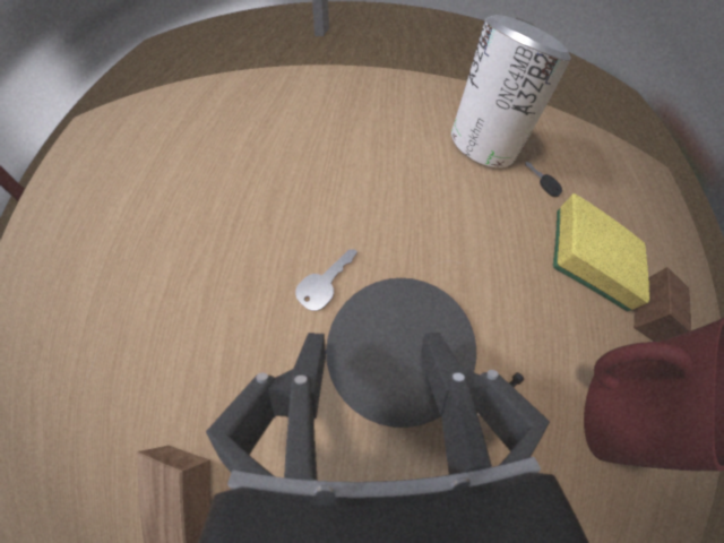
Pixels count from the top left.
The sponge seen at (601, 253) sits 15.8 cm from the camera.
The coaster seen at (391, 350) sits 15.7 cm from the camera.
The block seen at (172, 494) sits 9.1 cm from the camera.
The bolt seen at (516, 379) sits 14.8 cm from the camera.
